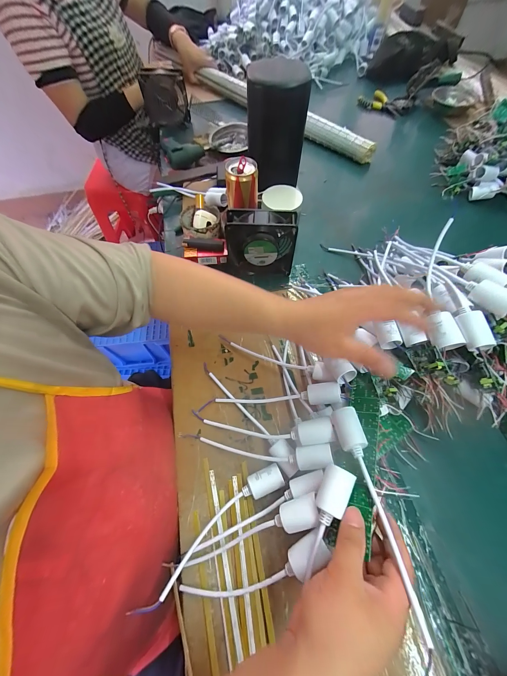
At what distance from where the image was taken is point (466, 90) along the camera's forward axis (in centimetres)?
76.1

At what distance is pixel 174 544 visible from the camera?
312 millimetres

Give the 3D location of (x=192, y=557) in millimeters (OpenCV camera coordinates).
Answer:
(-71, 260, 301)

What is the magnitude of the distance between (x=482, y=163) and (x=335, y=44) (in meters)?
0.719

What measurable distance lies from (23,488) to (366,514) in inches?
11.31

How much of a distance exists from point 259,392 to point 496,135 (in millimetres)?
752

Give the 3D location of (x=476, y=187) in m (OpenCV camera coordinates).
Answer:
(0.501, -0.340, 0.574)

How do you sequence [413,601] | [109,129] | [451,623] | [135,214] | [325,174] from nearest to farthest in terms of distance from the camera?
1. [413,601]
2. [451,623]
3. [325,174]
4. [109,129]
5. [135,214]

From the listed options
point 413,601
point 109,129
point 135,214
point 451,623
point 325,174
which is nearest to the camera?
point 413,601

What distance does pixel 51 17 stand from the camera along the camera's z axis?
2.143 feet

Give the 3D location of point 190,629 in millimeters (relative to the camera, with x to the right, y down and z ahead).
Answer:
(-69, 320, 280)

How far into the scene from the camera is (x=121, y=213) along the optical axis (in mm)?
1168

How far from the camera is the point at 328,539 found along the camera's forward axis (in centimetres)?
25.2

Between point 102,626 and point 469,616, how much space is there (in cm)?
37.8

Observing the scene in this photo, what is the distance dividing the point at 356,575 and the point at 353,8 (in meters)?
1.573

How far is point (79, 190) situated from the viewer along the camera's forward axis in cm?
162.8

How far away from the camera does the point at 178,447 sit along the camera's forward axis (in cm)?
36.5

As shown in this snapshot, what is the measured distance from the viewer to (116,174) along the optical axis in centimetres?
100.3

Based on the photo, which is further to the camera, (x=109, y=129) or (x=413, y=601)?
(x=109, y=129)

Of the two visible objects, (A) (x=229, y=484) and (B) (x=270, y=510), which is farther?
(A) (x=229, y=484)

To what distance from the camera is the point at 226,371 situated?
0.418 metres

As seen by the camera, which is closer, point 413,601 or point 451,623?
point 413,601

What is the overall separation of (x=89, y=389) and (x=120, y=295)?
0.115 meters
